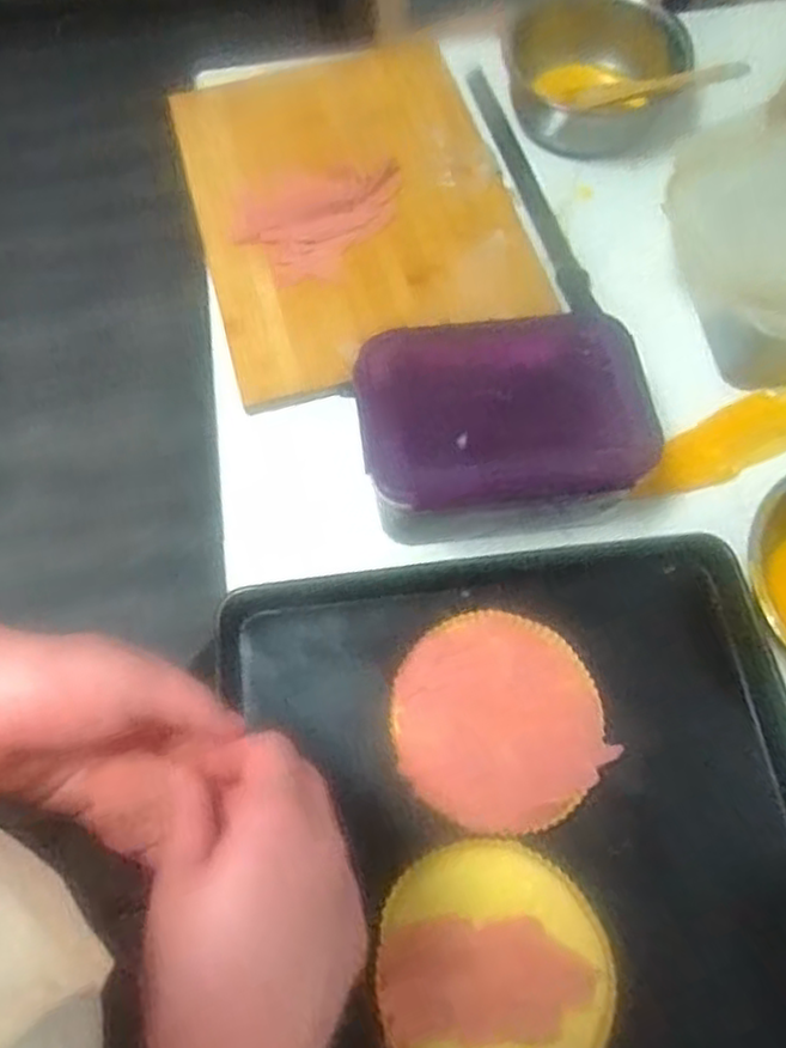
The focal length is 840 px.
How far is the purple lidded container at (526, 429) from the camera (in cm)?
67.1
